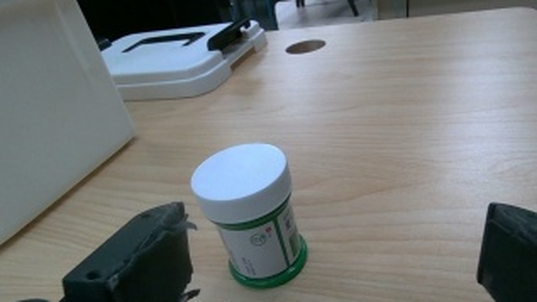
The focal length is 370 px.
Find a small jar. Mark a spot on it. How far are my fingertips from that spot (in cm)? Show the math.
Where the fingertips would meet: pixel (333, 223), depth ~ 11.2 cm
Small jar: pixel (253, 212), depth ~ 14.1 cm
Ahead = object depth - fingertip depth = 14.1 - 11.2 = 2.9 cm
Right of the fingertips ~ -2.8 cm
Down from the fingertips ~ -0.2 cm
Straight-line distance = sqrt(ahead**2 + right**2 + down**2) = sqrt(2.9**2 + (-2.8)**2 + (-0.2)**2) = 4.0 cm
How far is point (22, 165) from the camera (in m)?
0.23
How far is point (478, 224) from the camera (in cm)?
17.4
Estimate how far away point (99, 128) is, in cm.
27.8
